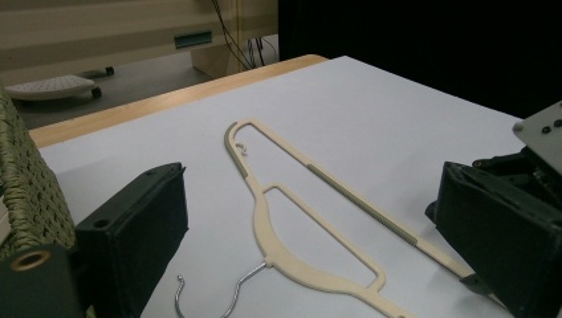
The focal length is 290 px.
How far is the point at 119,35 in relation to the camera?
4.163 ft

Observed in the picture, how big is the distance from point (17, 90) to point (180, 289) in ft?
5.92

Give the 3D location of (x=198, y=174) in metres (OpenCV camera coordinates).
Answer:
(-0.098, 0.018, 0.338)

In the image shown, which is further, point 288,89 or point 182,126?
point 288,89

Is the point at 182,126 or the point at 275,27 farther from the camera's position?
the point at 275,27

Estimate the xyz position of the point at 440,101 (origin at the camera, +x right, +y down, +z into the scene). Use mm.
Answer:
(293, -106, 526)

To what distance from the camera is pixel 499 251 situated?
71 mm

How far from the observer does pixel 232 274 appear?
24.2 cm

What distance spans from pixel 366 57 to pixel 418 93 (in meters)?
0.70

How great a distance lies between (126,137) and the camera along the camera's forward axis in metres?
0.39

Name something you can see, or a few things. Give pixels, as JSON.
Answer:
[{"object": "shiny bare-metal wire hook", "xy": [236, 294]}]

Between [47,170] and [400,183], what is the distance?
0.37 metres

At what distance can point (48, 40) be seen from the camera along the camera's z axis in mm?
1118

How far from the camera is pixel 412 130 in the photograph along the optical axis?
0.44 m

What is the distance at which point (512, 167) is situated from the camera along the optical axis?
0.24 meters

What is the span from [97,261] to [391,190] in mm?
322

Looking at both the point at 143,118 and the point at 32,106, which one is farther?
the point at 32,106

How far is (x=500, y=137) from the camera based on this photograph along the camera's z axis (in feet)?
1.44
